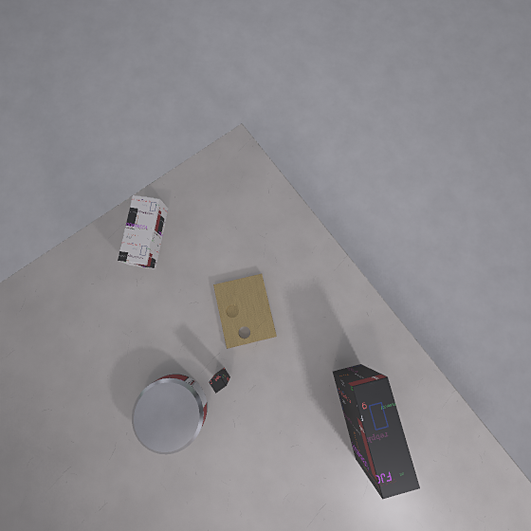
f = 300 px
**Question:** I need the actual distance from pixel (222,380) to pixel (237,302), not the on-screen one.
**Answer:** 10.2 centimetres

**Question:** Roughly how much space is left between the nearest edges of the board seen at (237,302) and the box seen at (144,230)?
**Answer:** 8.5 centimetres

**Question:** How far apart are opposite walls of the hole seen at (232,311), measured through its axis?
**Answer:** 1.7 centimetres

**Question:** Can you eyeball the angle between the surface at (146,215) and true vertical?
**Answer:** 90 degrees

